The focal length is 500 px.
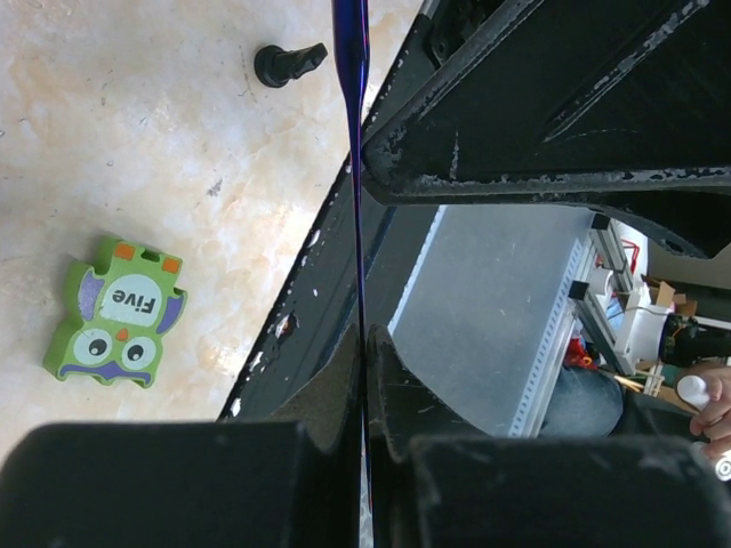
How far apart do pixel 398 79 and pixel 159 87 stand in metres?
0.20

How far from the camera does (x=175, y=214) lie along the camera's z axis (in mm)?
270

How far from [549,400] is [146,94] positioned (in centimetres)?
74.3

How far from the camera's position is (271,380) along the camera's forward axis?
34.1cm

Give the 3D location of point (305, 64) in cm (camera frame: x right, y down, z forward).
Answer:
(-3.4, -11.9, 27.9)

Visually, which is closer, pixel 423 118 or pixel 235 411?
pixel 423 118

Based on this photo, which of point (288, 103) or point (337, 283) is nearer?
point (288, 103)

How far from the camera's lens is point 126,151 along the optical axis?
0.24m

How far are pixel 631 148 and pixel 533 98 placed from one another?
0.02m

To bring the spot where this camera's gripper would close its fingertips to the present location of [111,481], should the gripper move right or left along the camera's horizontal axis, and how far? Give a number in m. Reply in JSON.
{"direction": "left", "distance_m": 0.017}

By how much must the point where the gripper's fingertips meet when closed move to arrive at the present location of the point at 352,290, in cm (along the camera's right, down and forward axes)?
(-1.1, -0.6, 23.7)

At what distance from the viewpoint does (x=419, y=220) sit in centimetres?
43.6

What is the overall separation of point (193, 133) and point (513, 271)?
440mm

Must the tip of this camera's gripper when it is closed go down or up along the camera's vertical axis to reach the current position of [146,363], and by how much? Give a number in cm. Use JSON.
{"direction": "down", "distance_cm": 2.7}

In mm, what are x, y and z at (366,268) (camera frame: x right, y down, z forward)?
(0, -4, 390)

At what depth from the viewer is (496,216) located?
54.7cm

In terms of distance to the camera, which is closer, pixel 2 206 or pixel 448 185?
pixel 448 185

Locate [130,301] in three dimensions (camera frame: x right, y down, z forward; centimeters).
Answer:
(-11.5, 1.4, 24.0)

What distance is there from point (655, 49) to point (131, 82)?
0.758ft

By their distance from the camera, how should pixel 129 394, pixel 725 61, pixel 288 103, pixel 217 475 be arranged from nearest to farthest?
pixel 217 475 < pixel 725 61 < pixel 129 394 < pixel 288 103

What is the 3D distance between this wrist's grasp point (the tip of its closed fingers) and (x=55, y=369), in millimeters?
162

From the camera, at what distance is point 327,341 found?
37.6cm

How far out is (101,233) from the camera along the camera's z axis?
242 mm

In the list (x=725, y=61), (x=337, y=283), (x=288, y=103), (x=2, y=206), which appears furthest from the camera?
(x=337, y=283)

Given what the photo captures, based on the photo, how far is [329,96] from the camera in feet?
1.11

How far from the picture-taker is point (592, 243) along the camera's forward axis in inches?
32.35

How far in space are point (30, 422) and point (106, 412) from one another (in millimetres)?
35
